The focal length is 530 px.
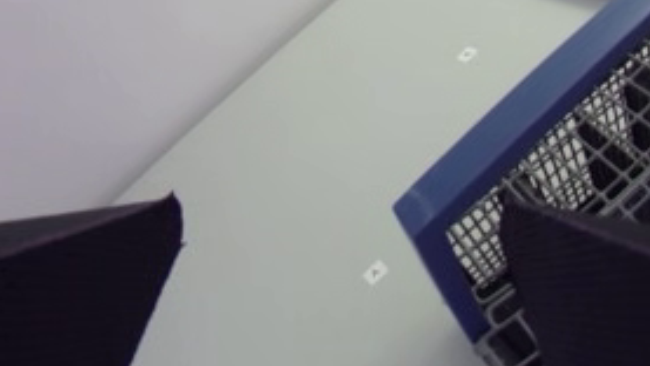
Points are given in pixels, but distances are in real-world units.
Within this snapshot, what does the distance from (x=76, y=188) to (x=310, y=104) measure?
1.127 feet

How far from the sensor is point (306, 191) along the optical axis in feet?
1.67

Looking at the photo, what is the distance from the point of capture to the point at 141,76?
63.2 cm

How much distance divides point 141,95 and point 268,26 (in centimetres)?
19.0

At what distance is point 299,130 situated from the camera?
0.57 meters

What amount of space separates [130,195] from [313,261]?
334 mm

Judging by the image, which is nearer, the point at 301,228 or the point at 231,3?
the point at 301,228

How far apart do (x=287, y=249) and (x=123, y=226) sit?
0.40 m

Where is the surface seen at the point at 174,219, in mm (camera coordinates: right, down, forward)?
(-30, 8, 104)

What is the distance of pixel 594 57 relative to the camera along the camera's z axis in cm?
14.7

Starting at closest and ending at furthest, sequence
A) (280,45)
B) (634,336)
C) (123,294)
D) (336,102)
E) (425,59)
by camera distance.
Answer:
(634,336) < (123,294) < (425,59) < (336,102) < (280,45)

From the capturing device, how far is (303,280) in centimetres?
44.6

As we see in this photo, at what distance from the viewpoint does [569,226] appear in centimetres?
7.6

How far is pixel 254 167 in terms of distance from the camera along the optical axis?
571mm

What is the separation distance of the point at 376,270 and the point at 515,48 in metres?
0.24

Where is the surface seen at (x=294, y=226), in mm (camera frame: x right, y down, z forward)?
(-28, 40, 489)

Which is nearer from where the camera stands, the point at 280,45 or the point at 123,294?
the point at 123,294

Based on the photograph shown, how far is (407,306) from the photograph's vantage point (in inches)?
15.03

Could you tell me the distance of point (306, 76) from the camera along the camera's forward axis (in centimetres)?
61.8

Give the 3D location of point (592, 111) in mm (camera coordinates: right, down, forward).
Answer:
(137, -32, 248)

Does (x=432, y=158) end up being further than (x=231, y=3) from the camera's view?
No

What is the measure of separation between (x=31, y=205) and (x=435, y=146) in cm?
52.8

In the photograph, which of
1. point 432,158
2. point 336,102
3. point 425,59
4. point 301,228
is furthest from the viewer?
point 336,102
